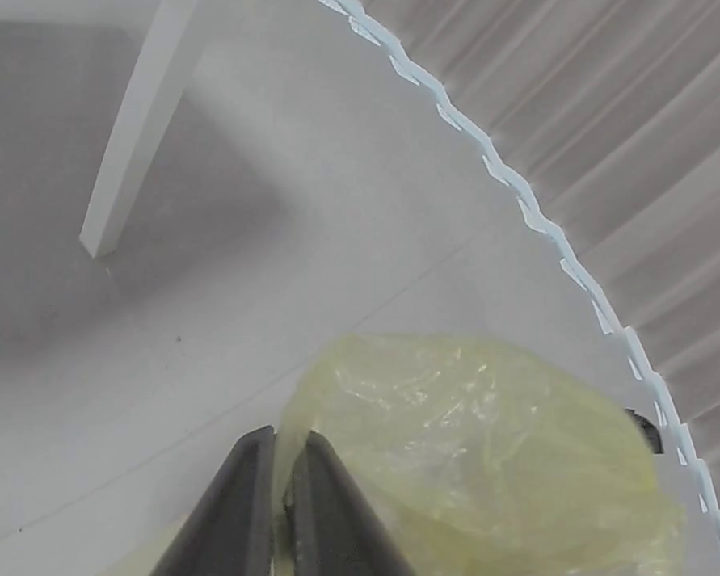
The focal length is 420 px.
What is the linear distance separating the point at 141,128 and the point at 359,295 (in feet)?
1.166

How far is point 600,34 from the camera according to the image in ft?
3.220

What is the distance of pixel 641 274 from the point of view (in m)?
1.132

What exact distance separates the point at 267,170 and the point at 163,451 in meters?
0.382

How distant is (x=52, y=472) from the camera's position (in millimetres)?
231

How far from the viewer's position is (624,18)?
0.924 meters

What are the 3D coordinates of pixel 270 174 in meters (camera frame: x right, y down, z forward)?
(-0.118, -0.151, 0.539)

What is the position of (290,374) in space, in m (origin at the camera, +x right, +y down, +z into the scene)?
(-0.067, 0.087, 0.413)

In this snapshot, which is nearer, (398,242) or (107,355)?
(107,355)

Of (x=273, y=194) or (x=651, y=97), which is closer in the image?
(x=273, y=194)

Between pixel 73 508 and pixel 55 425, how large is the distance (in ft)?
0.199

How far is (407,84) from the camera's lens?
3.888 feet

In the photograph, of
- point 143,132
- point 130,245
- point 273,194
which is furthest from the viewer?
point 273,194

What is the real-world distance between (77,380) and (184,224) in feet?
0.654

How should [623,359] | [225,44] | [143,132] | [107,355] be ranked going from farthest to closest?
[623,359]
[225,44]
[107,355]
[143,132]

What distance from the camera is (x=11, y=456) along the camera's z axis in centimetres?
21.6

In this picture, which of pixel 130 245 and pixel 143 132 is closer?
pixel 143 132

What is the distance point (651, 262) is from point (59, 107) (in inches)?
55.02

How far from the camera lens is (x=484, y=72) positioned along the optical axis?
3.737ft

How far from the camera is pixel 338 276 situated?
527 mm

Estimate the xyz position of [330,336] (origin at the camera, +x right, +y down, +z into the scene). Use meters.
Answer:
(-0.032, 0.054, 0.469)

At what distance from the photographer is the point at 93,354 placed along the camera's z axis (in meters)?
0.289

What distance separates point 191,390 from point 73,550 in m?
0.155
